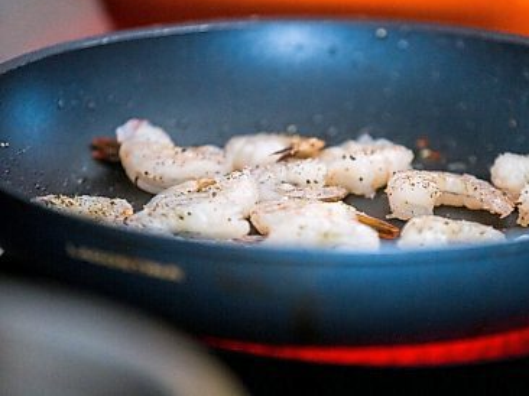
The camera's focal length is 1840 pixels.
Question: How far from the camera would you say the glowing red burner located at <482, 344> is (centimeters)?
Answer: Approximately 71.1 centimeters.

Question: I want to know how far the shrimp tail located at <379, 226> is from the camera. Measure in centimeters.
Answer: Approximately 77.5 centimeters.

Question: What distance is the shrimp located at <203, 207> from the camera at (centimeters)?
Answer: Approximately 76.2 centimeters.

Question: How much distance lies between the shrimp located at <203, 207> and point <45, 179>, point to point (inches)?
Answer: Approximately 4.1 inches.

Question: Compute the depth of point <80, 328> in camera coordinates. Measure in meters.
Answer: Approximately 0.530 meters.

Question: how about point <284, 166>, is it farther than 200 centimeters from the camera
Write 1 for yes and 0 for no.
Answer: 0

